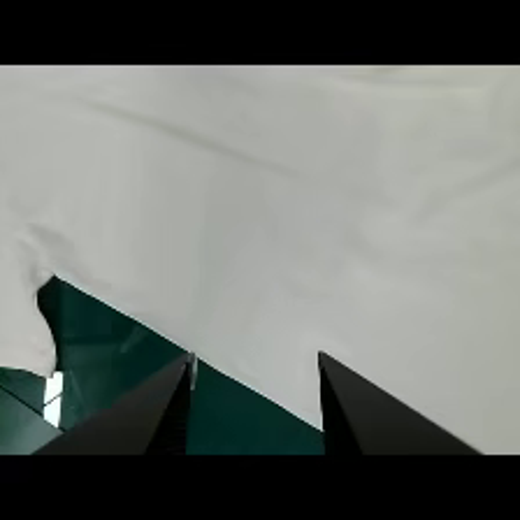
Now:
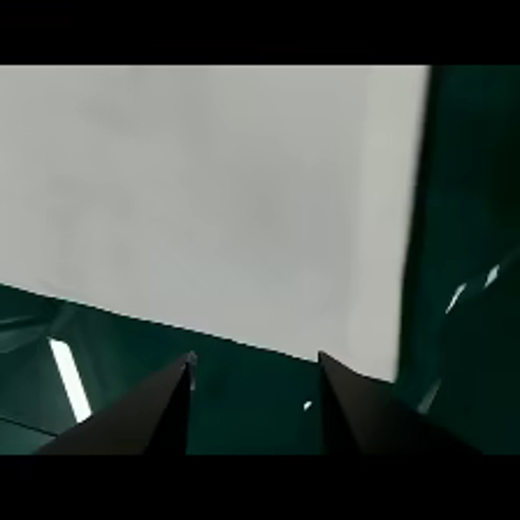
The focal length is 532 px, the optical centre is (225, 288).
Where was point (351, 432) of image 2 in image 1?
on the gripper
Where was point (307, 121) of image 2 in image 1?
out of view
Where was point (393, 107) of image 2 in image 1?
out of view
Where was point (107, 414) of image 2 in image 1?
on the gripper
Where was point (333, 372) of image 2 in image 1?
on the gripper
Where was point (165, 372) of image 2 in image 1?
on the gripper
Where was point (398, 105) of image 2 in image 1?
out of view
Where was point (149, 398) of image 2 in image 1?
on the gripper
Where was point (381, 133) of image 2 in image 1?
out of view
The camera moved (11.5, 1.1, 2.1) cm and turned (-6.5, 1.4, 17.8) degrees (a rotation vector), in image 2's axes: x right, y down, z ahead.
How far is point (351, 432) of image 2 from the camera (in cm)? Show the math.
In image 1: it moves with the camera, so can't triangulate
Estimated depth ≈ 13.9 cm
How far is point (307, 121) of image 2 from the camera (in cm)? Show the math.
In image 1: out of view, so can't triangulate
Estimated depth ≈ 23.4 cm
